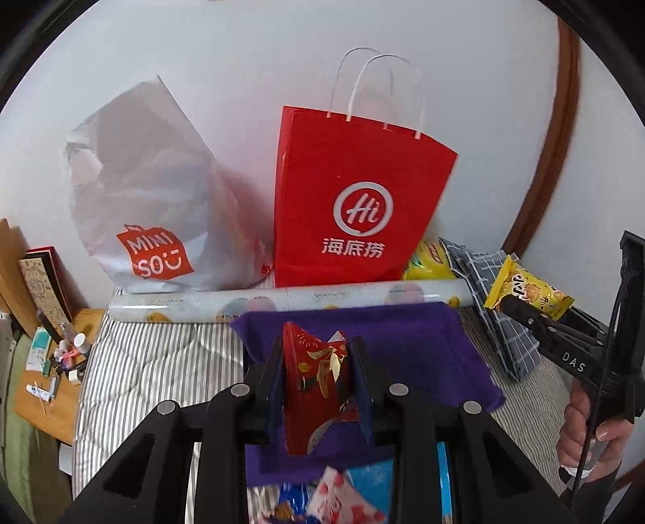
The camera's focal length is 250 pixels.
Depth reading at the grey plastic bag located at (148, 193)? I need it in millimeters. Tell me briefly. 193 mm or so.
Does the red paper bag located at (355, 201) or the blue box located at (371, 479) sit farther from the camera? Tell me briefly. The red paper bag, by depth.
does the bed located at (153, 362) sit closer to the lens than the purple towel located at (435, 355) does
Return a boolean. true
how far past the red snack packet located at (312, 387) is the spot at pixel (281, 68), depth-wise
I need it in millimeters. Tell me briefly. Something like 173 mm.
